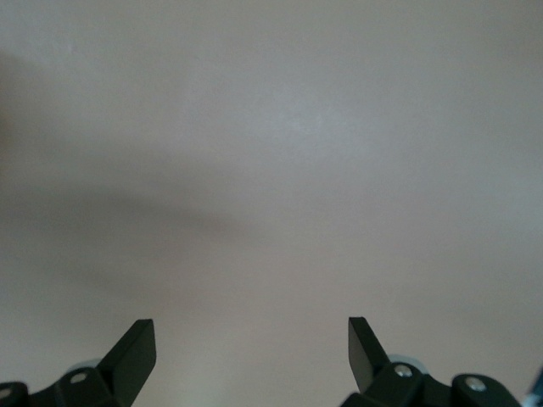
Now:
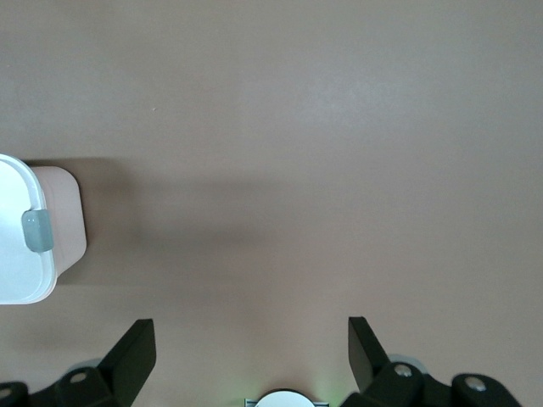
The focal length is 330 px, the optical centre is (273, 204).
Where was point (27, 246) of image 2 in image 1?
out of view
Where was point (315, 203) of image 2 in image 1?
[239, 229]
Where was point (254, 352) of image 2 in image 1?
hidden
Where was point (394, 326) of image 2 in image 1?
[286, 389]
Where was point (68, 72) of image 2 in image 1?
out of view
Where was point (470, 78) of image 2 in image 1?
[442, 146]
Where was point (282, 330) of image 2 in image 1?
[155, 367]
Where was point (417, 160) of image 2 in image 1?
[365, 215]
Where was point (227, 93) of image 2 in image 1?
[172, 64]
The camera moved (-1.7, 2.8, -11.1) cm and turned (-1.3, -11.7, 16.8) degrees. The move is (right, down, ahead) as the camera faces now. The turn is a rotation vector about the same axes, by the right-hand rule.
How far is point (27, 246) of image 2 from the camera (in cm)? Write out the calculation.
Match in image 1: out of view, so can't triangulate
Estimated depth ≈ 49.8 cm
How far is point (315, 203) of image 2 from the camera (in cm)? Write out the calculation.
Match in image 1: (239, 229)
Lens distortion: small
With the camera's turn undone = (239, 229) rotated by (1.3, 11.7, -16.8) degrees = (313, 221)
Shift in y = 221 − 203 = 18 px
Pixels from centre = 221 − 204 = 17 px
Depth = (focal length × move down − pixels from centre × move ahead) / shift = (330 × 2.8 − 17 × (-11.1)) / 18 = (924 − (-188.7)) / 18 = 1112.7 / 18 = 61.8 cm
